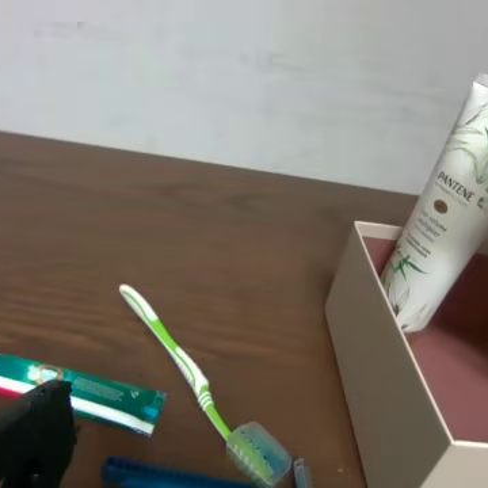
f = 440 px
[request] With depth held fixed, what translation aligns the gripper with the tube seen at (114, 401), in cm?
[reply] 9.5 to the left / 12.5 down
[request] How far does the TCP still need to travel forward to reach the level of the tube seen at (114, 401), in cm?
[reply] 12.1
